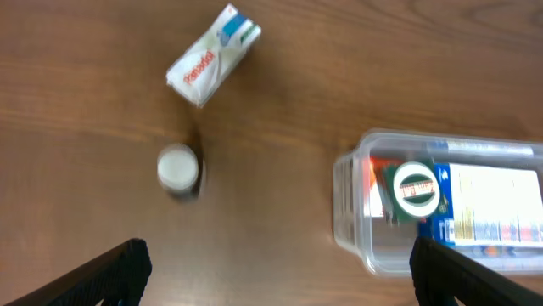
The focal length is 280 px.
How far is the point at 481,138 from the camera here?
16.61 inches

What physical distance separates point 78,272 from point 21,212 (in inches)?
12.04

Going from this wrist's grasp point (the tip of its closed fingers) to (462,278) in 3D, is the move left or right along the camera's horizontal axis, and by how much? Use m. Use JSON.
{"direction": "right", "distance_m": 0.049}

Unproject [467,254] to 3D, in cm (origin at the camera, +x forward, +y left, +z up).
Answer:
(33.6, -24.1, -12.4)

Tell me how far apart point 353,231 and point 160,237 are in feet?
0.697

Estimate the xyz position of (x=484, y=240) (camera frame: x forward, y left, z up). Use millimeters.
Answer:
(338, -262, -108)

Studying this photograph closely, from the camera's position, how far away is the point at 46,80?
31.2cm

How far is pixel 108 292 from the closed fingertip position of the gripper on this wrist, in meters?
0.049

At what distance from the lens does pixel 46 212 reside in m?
0.289

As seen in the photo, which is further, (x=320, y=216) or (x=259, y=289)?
(x=320, y=216)

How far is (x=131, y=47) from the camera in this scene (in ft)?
1.108

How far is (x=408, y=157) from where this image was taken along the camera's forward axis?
348 mm

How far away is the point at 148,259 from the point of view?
0.098m

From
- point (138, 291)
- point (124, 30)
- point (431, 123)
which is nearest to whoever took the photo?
point (138, 291)

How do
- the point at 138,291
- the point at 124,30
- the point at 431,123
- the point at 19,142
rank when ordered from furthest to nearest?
the point at 431,123
the point at 124,30
the point at 19,142
the point at 138,291

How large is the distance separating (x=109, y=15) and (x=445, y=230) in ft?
1.623

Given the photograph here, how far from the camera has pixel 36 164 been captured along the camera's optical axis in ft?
0.968

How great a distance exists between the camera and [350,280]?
342 millimetres

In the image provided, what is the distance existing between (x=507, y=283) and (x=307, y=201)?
28.9 centimetres

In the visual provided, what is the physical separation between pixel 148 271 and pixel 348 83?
35.9 cm

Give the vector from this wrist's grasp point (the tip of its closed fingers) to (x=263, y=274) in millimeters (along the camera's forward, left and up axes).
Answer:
(227, 10, -108)

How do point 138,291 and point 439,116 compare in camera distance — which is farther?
point 439,116

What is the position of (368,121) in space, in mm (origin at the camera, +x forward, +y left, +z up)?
(386, -134, 46)

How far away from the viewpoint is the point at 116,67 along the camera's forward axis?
330mm

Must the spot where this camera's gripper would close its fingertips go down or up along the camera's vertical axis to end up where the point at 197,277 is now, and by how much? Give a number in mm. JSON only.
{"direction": "down", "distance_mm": 105}

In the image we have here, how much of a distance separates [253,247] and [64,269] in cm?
19.9
